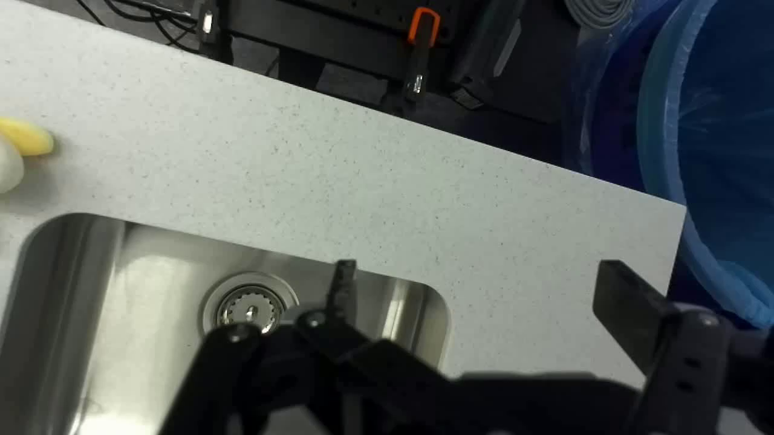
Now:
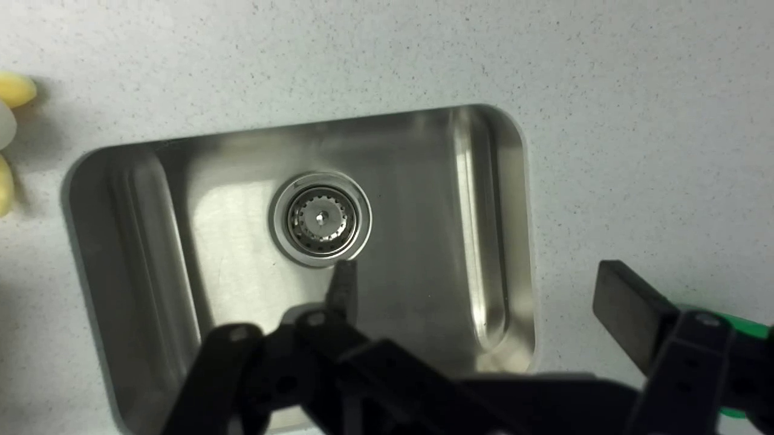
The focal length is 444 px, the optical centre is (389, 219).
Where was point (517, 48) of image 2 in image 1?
[466, 251]
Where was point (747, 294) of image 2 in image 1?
out of view
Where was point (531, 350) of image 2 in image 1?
out of view
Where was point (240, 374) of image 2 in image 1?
on the gripper
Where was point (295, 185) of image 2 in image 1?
[240, 278]
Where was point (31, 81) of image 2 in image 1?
[51, 137]
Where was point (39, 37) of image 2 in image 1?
[77, 104]
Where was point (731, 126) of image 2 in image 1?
[603, 363]
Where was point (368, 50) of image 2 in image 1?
[353, 213]
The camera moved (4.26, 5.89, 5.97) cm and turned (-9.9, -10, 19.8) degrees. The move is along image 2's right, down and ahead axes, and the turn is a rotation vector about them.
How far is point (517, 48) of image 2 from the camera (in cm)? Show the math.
In image 1: (466, 251)
Lens distortion: small
Without the rotation = (466, 251) rotated by (9.9, 10, -19.8) degrees = (542, 132)
Parallax in y = 132 - 48 = 84 px
Pixels from centre = 132 - 219 = -87 px
Depth = (focal length * move down - pixels from centre * move ahead) / parallax = (444 * 5.89 - (-87) * 5.97) / 84 = (2615.16 - (-519.39)) / 84 = 3134.55 / 84 = 37.3 cm
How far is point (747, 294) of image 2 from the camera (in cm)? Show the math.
In image 1: out of view, so can't triangulate
Depth by eye: about 42.7 cm
